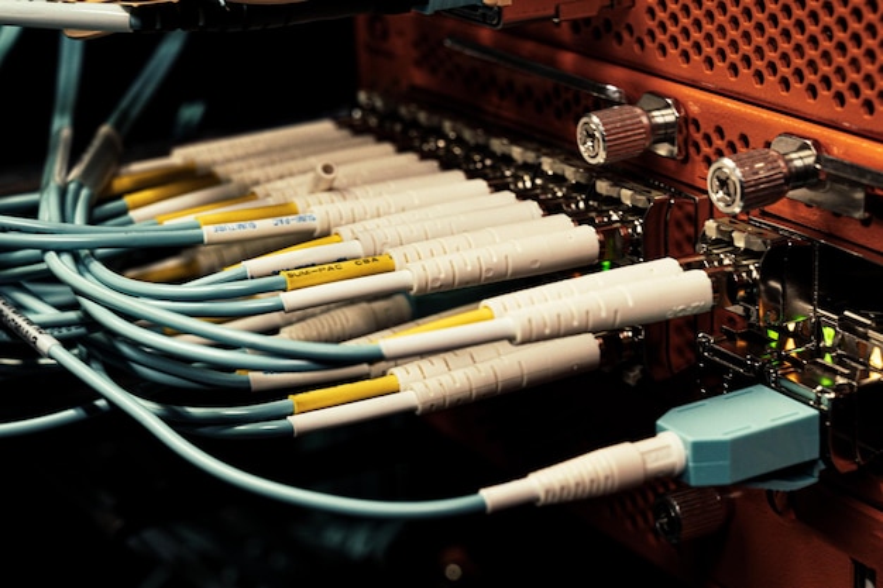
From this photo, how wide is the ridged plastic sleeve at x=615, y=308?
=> 0.6 cm.
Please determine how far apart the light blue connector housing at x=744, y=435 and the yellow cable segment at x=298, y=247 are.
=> 8.5 cm.
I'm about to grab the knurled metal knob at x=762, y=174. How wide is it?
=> 0.9 cm.
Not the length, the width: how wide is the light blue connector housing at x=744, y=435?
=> 1.4 cm.
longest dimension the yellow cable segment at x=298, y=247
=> 2.1 cm.
